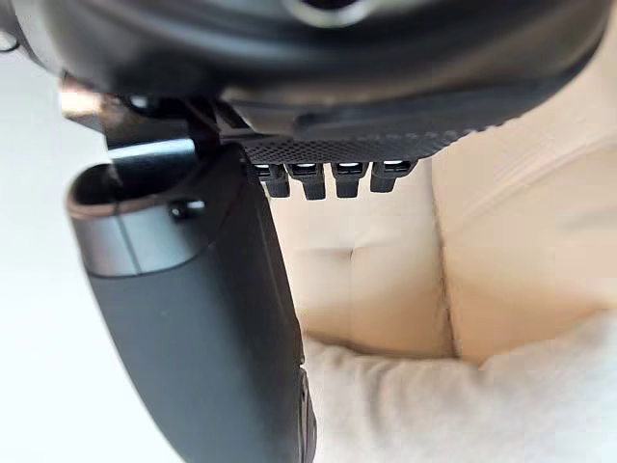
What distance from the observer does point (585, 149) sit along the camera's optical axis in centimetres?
31.6

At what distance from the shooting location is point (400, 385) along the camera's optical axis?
285 mm

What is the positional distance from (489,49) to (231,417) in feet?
0.29

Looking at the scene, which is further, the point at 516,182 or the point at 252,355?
the point at 516,182

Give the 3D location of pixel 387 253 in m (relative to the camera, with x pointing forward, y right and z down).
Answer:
(0.559, 0.138, 0.031)

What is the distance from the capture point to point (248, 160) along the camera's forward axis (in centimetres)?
6.9

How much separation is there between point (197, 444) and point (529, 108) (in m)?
0.10

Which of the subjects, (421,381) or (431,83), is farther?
(421,381)

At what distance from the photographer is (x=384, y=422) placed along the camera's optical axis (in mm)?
265

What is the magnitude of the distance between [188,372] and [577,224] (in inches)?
15.78

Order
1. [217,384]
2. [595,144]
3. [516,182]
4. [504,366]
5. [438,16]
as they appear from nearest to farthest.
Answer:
[438,16], [217,384], [504,366], [595,144], [516,182]

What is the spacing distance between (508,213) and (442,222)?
0.16 m

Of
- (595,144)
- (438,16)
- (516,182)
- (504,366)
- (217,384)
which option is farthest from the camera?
(516,182)

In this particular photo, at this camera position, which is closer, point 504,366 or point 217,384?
point 217,384

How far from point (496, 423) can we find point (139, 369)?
0.26m

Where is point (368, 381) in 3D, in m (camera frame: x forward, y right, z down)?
(0.305, 0.056, 0.150)

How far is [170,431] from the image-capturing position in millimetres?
66

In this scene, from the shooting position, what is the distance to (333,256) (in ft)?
1.88

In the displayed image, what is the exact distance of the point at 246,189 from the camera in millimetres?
65

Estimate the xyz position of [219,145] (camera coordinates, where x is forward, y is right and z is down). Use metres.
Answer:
(0.062, -0.020, -0.020)

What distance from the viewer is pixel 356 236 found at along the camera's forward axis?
0.58 metres

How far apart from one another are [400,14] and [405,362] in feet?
1.09

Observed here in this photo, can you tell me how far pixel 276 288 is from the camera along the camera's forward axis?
74 millimetres
